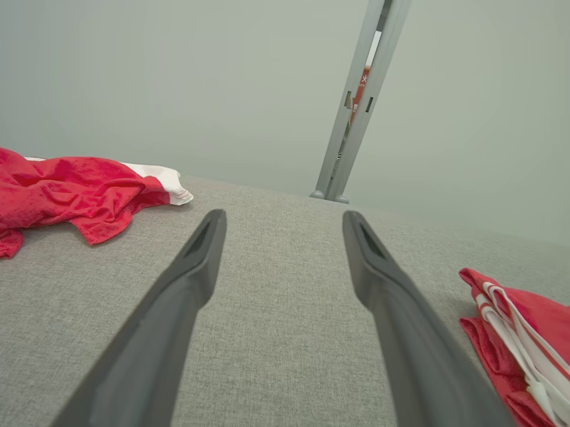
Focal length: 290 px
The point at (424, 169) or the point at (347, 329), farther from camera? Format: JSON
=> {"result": "point at (424, 169)"}
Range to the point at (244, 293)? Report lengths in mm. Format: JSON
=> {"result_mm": 250}
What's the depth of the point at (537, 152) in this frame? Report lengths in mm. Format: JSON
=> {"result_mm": 744}
